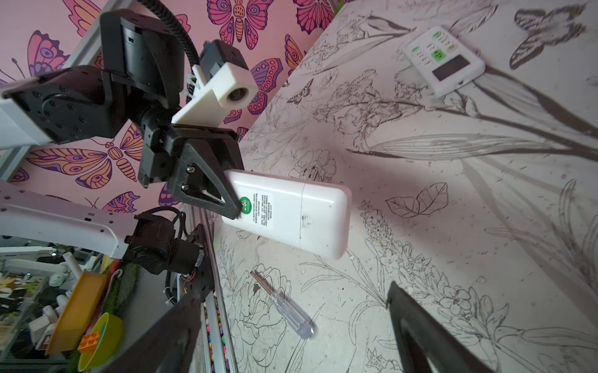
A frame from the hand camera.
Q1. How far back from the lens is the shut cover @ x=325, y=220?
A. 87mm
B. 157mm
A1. B. 157mm

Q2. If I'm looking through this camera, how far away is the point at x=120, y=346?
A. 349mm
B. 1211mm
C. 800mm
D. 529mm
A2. D. 529mm

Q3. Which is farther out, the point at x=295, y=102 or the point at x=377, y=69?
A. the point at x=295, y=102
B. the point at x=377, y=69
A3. A. the point at x=295, y=102

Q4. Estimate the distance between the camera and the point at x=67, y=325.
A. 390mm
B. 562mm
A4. B. 562mm

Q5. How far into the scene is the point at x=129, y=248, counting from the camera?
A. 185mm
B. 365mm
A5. B. 365mm

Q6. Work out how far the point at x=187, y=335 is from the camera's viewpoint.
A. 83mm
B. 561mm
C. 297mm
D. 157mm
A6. A. 83mm

